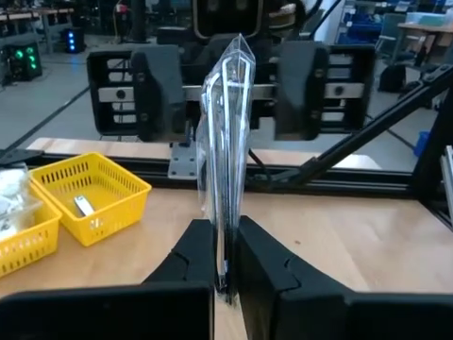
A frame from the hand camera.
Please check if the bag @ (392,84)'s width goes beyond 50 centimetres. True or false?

False.

